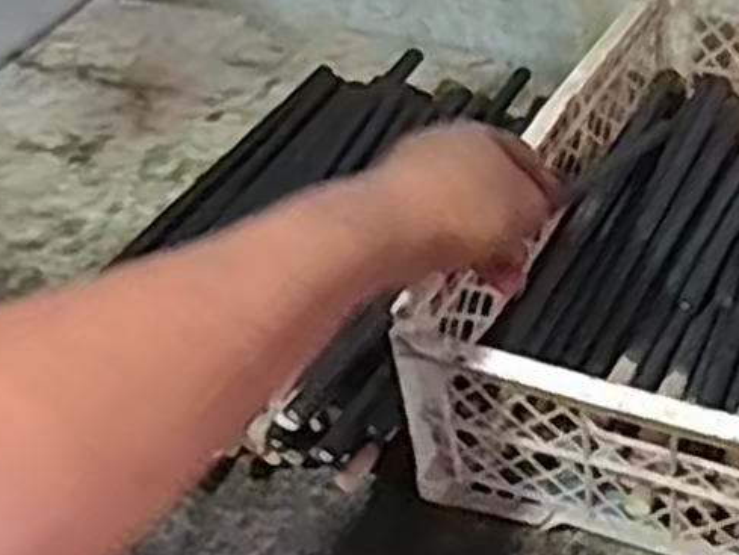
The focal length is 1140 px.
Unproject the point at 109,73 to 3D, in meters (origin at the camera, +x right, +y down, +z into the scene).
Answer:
(-0.217, -0.180, 1.084)

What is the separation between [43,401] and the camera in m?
0.373

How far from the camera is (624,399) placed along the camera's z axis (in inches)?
20.95

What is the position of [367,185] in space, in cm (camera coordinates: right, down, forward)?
(0.2, -3.8, 48.3)

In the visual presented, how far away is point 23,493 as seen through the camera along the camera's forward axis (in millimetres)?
366

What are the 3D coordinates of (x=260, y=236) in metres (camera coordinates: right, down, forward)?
(-0.037, -0.015, 0.449)

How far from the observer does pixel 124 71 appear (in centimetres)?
108.3

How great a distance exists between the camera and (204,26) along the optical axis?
1.113 m

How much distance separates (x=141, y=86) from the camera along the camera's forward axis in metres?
1.061

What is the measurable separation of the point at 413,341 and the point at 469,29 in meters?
0.524

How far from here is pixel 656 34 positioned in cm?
84.5

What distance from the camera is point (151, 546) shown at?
693 millimetres

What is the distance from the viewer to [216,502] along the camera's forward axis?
2.317 ft

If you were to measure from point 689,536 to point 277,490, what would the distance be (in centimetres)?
24.8

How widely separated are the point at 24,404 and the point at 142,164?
0.629 m
